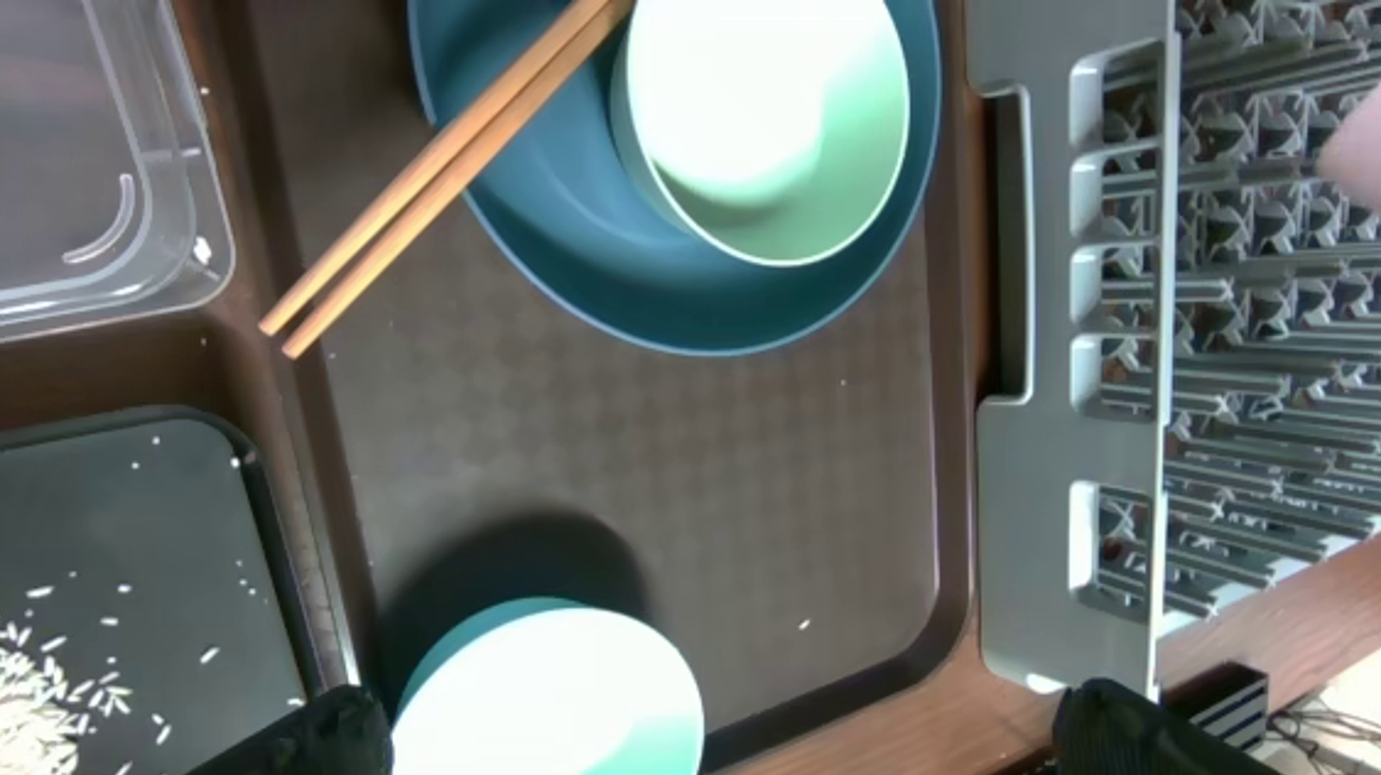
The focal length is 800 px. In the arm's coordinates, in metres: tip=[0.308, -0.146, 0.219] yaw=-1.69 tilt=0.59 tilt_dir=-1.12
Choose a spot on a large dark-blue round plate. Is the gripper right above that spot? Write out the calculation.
Large dark-blue round plate: pixel (631, 273)
Going straight down, the gripper lands at: (408, 448)
Gap right in the image ≈ 0.086 m
Gap up in the image ≈ 0.065 m
Image right, in the arm's axes = (cos(yaw), sin(yaw)) = (cos(-1.69), sin(-1.69)) = (-0.119, -0.993)
Image up, in the arm's axes = (-sin(yaw), cos(yaw)) = (0.993, -0.119)
Move = gap right × image right + gap up × image up = 0.086 × (-0.119, -0.993) + 0.065 × (0.993, -0.119) = (0.054, -0.093) m
Goal = tip + move = (0.308, -0.146) + (0.054, -0.093) = (0.362, -0.239) m
Length of the move = √(0.054² + (-0.093)²) = 0.108 m
Lined up (within 0.02 m)? 0.108 ≥ 0.02, so no
